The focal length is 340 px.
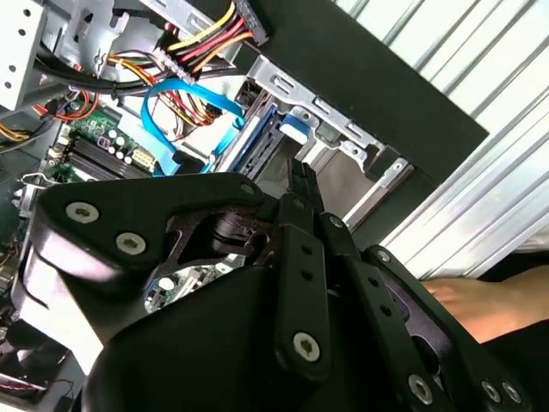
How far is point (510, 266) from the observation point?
1.480 ft

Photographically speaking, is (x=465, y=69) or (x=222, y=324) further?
(x=465, y=69)

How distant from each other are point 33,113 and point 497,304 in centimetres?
57.5

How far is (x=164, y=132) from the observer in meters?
0.349

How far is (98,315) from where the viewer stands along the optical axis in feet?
0.222

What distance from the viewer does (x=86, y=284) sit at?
0.070m

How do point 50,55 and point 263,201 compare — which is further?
point 50,55

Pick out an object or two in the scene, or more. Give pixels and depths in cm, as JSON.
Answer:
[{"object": "blue rail", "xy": [252, 137], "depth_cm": 20.6}]

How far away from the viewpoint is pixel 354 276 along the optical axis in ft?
0.311

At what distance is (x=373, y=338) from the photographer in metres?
0.077

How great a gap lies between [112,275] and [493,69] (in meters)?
0.380

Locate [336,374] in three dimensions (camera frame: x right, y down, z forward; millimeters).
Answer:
(13, 35, 71)

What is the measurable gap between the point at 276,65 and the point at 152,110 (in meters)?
0.212

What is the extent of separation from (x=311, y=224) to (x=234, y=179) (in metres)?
0.030

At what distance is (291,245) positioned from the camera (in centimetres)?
9.2

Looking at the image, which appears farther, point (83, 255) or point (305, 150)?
point (305, 150)

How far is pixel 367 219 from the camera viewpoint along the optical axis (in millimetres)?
203

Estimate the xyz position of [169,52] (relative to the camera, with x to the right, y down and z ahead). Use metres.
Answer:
(-0.050, -0.073, 0.160)
